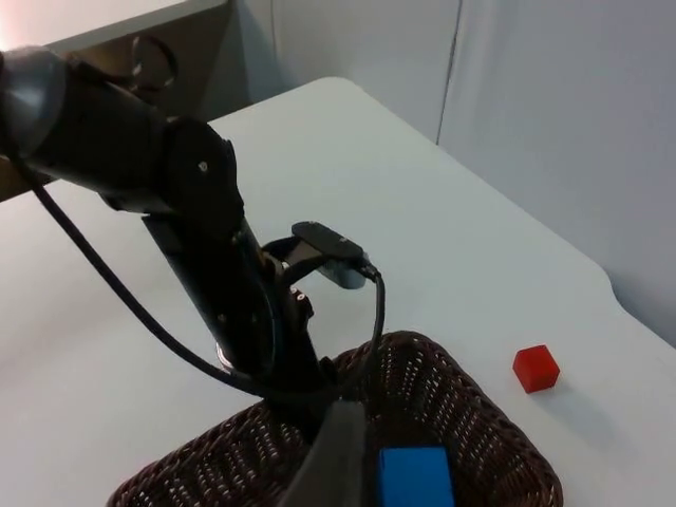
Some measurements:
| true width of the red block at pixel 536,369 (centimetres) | 3.6 |
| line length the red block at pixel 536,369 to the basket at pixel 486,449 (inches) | 4.0 |
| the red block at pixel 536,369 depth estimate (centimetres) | 57.6 |
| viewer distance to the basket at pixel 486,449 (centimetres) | 51.1 |
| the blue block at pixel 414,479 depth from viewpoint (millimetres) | 465 |
